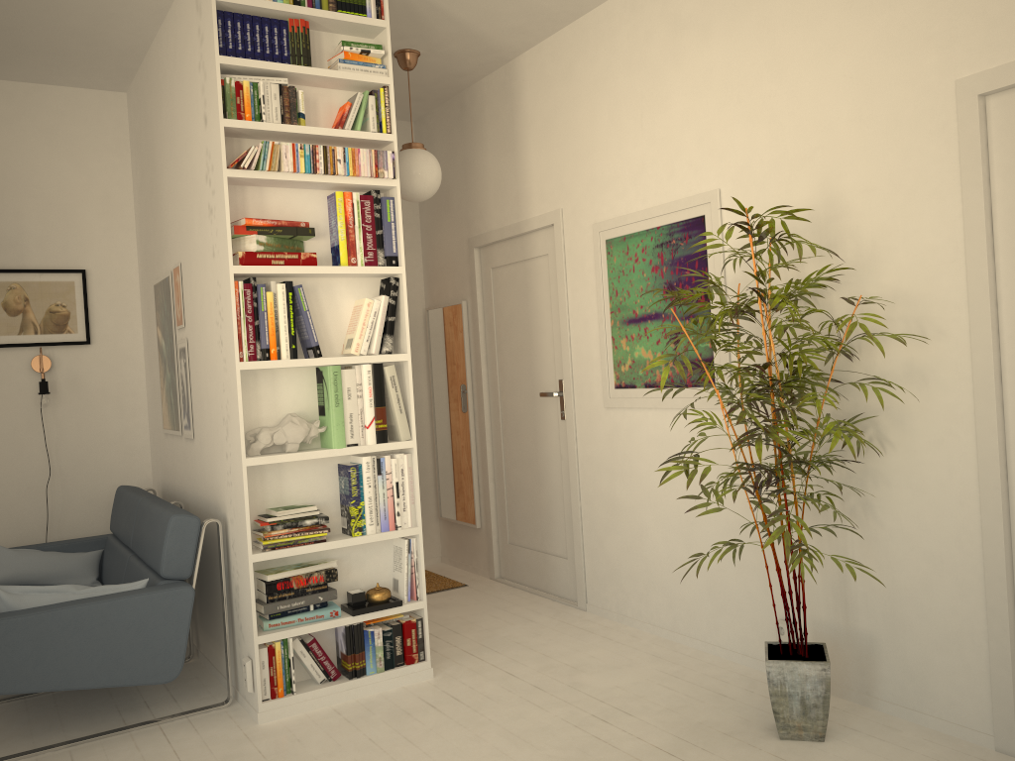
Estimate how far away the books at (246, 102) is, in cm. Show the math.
Endpoints: (245, 80), (248, 120)
True span ≈ 15.5 cm
Span in the image = √((248 − 245)² + (120 − 80)²) = 40 px
Focal length ≈ 880 px
Distance = focal length × true span ÷ span in the image = 880 × 15.5 ÷ 40 = 341.0 cm
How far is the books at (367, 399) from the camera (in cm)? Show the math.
Endpoints: (363, 364), (371, 444)
True span ≈ 33.1 cm
Span in the image = √((371 − 363)² + (444 − 364)²) = 80 px
Distance = focal length × true span ÷ span in the image = 880 × 33.1 ÷ 80 = 364.1 cm
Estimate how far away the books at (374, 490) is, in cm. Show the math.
Endpoints: (369, 456), (379, 532)
True span ≈ 31.9 cm
Span in the image = √((379 − 369)² + (532 − 456)²) = 77 px
Distance = focal length × true span ÷ span in the image = 880 × 31.9 ÷ 77 = 364.6 cm
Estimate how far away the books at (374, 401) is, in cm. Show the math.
Endpoints: (372, 364), (379, 443)
True span ≈ 32.9 cm
Span in the image = √((379 − 372)² + (443 − 364)²) = 79 px
Distance = focal length × true span ÷ span in the image = 880 × 32.9 ÷ 79 = 366.5 cm
